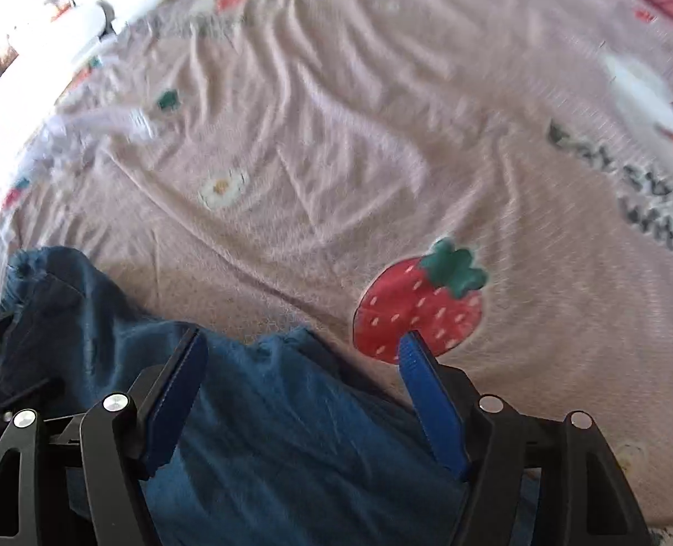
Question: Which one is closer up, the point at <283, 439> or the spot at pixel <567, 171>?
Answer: point at <283, 439>

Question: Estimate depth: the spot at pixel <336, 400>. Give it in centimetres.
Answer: 13.0

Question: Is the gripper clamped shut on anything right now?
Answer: No, its jaws are open

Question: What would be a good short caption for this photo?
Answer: Blue cloth on a pink printed blanket

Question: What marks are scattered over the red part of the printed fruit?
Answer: Small pale seed-like specks

